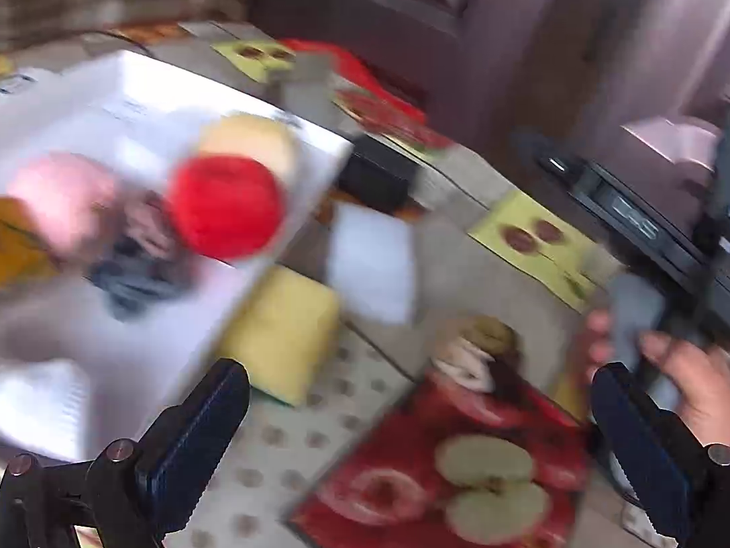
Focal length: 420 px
<question>If the red ball located at (224, 211) should be pushed away from the black charger, do the fingers go on its right or left side in the camera image?</question>
<answer>Right.</answer>
<question>If this photo were rotated 180 degrees, would the pink plush ball located at (66, 201) end up right of centre?</question>
<answer>Yes.</answer>
<question>Would the red ball located at (224, 211) be on the right or left hand side of a person looking over the camera's shoulder?</question>
<answer>Left.</answer>
<question>Would it be a mistake to say the black charger is farther from the camera than the pink plush ball located at (66, 201)?</question>
<answer>No.</answer>
<question>If things can only be pushed rightward in the camera's view, which of the yellow sponge or the pink plush ball located at (66, 201) should be pushed to widen the gap between them?</question>
<answer>The yellow sponge.</answer>
<question>Sorting objects by depth in ascending order, with depth measured from the camera, which comes last, the black charger or the pink plush ball located at (66, 201)?</question>
<answer>The black charger.</answer>
